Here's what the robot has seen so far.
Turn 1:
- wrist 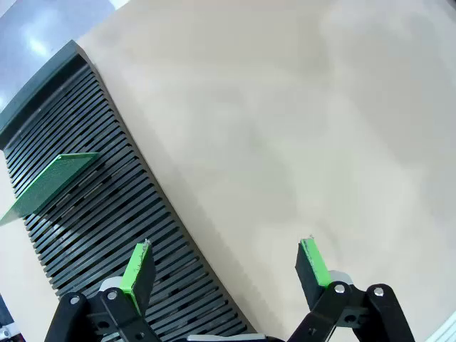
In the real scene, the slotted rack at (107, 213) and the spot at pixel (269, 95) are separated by 20 cm, point to point.
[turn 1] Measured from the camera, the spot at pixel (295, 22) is 27 cm away.
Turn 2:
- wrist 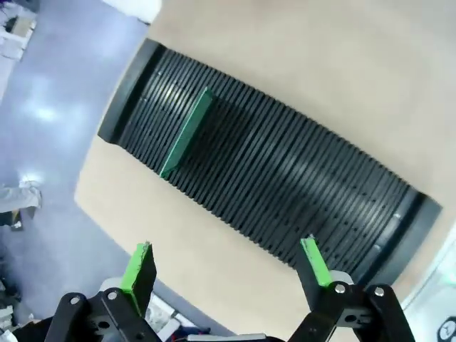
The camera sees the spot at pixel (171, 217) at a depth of 39 cm.
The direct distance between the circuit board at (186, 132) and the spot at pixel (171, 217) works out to 14 cm.
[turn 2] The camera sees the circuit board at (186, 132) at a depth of 33 cm.
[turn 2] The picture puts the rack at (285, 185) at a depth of 32 cm.
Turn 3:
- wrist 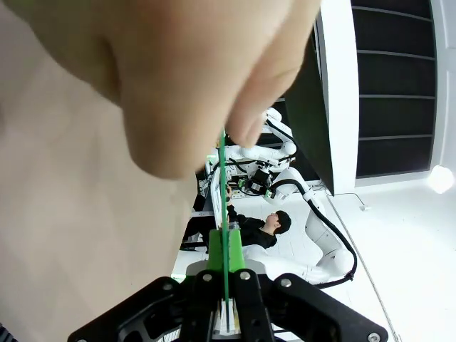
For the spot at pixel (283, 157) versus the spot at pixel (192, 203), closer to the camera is the spot at pixel (192, 203).
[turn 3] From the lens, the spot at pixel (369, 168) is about 489 cm away.
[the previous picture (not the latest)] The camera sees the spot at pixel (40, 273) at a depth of 184 cm.
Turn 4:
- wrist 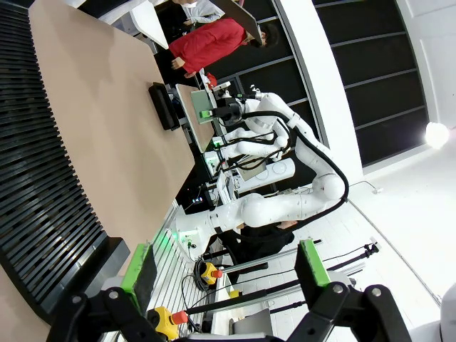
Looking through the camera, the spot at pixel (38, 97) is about 29 cm away.
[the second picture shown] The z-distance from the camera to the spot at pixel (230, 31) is 36 cm.
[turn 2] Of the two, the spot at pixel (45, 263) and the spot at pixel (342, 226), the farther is the spot at pixel (45, 263).
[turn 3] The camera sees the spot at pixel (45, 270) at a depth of 21 cm.
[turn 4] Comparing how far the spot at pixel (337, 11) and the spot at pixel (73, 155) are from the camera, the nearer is the spot at pixel (73, 155).
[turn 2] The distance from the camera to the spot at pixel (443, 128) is 27 cm.
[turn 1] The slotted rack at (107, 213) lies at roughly 23 cm from the camera.
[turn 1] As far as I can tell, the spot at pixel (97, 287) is 22 cm from the camera.
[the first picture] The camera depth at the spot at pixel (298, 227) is 24 cm.
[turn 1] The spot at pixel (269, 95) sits 26 cm from the camera.
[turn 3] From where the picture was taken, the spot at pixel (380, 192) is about 462 cm away.
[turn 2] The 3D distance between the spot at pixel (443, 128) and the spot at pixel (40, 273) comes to 277 cm.
